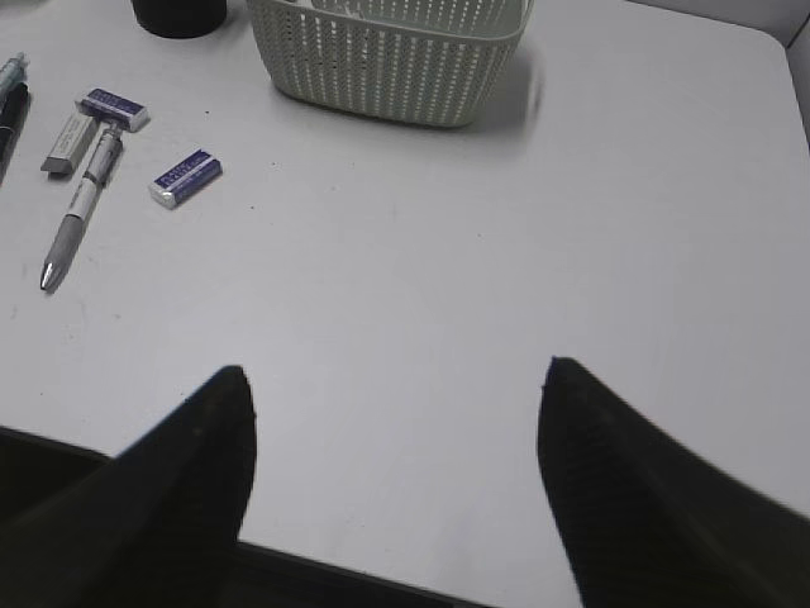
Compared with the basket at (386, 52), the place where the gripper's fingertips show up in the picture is lower.
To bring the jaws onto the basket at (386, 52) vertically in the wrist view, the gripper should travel 4 cm up.
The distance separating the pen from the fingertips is 36 cm.
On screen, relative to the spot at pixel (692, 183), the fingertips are lower.
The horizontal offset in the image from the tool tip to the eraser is 14 cm to the left.
